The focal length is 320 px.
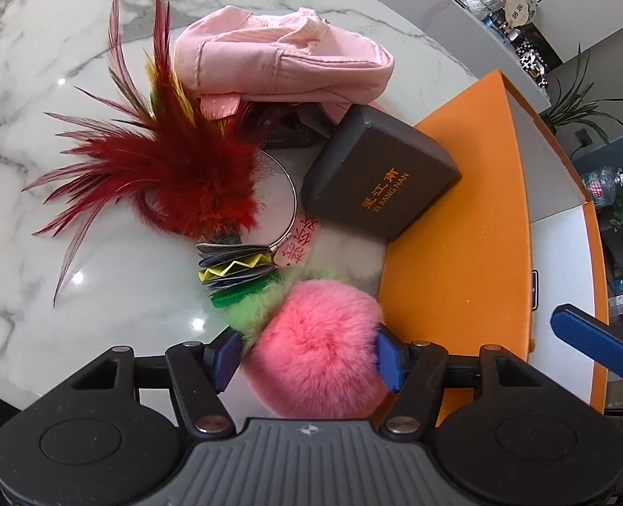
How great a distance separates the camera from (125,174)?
0.146 m

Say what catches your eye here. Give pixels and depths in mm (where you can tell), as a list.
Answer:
- orange box (459,223): 177 mm
- round mirror (281,188)
- pink fluffy pompom (320,349): 127 mm
- pink cap (281,62): 135 mm
- red feather shuttlecock (185,171): 144 mm
- marble table (46,136): 144 mm

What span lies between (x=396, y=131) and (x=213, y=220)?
0.348ft

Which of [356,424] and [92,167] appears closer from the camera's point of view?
[356,424]

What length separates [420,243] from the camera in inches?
8.07

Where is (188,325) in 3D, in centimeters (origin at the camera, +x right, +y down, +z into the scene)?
(-6.7, 3.9, 16.4)

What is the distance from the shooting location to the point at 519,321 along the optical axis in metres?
0.117

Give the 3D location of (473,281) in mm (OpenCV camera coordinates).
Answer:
(83, 14, 151)

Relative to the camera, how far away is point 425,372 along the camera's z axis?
0.268ft

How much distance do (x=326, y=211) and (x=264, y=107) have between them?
0.075 m

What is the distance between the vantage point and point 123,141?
13.7cm

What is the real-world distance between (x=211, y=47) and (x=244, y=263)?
0.363 feet

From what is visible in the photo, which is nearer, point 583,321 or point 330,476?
point 330,476

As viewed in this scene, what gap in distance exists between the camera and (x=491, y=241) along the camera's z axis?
14.9cm

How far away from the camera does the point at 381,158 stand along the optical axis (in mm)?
171

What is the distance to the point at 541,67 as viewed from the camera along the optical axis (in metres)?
1.104

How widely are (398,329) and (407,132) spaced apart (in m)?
0.117

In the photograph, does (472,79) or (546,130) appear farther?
(472,79)
